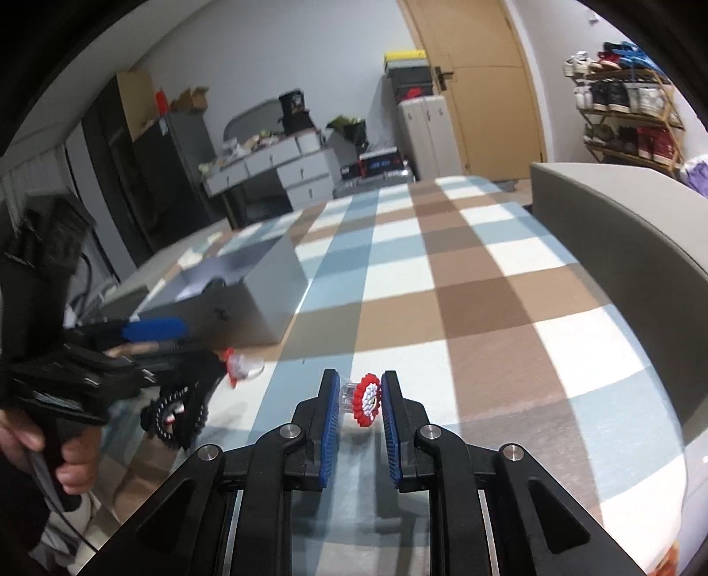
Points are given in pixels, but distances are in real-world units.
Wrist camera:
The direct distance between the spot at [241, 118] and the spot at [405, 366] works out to 2395 millimetres.
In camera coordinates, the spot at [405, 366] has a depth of 167 millimetres.
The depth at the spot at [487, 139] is 1708 millimetres.
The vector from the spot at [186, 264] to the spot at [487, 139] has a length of 2217 millimetres.
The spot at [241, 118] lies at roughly 1673 millimetres from the camera.
